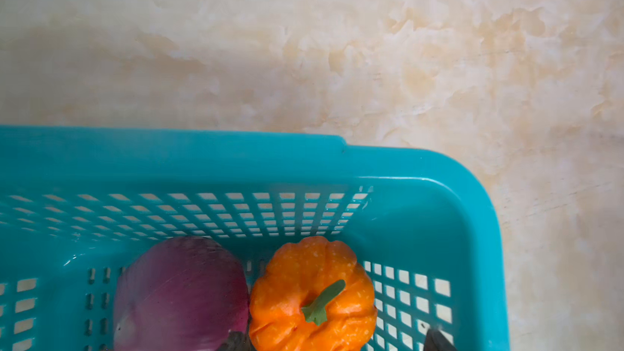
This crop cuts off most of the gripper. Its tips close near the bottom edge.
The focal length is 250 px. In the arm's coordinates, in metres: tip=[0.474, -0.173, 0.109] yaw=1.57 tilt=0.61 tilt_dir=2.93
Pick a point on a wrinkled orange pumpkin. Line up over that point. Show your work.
Wrinkled orange pumpkin: at (307, 344)
Spot straight below the gripper: (320, 318)
Error right in the picture ≈ -0.006 m
Error up in the picture ≈ -0.014 m
Picture right, in the arm's axes = (cos(yaw), sin(yaw)) = (cos(1.57), sin(1.57)) = (0.001, 1.000)
Picture up, in the arm's axes = (-sin(yaw), cos(yaw)) = (-1.000, 0.001)
Move = error right × picture right + error up × picture up = -0.006 × (0.001, 1.000) + (-0.014) × (-1.000, 0.001) = (0.014, -0.006) m
Goal = tip + move = (0.474, -0.173) + (0.014, -0.006) = (0.488, -0.179) m
Length of the move = √(0.014² + (-0.006)²) = 0.015 m
Lined up to begin with (within 0.02 m)? 0.015 < 0.02, so yes
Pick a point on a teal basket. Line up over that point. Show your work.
Teal basket: at (78, 196)
Spot straight below the gripper: (320, 318)
Error right in the picture ≈ -0.094 m
Error up in the picture ≈ 0.053 m
Picture right, in the arm's axes = (cos(yaw), sin(yaw)) = (cos(1.57), sin(1.57)) = (0.001, 1.000)
Picture up, in the arm's axes = (-sin(yaw), cos(yaw)) = (-1.000, 0.001)
Move = error right × picture right + error up × picture up = -0.094 × (0.001, 1.000) + 0.053 × (-1.000, 0.001) = (-0.053, -0.094) m
Goal = tip + move = (0.474, -0.173) + (-0.053, -0.094) = (0.421, -0.267) m
Length of the move = √((-0.053)² + (-0.094)²) = 0.108 m
Lined up to begin with (within 0.02 m)? 0.108 ≥ 0.02, so no
